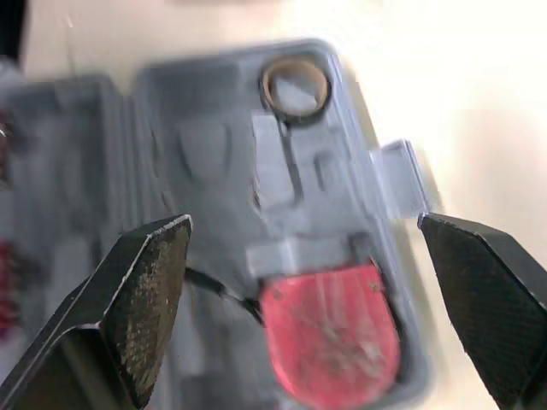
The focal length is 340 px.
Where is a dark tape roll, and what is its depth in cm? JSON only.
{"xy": [302, 67], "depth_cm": 19.7}
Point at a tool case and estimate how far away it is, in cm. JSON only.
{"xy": [105, 162], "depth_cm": 17.9}
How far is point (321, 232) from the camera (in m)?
0.174
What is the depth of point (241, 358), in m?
0.155
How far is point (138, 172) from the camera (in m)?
0.176
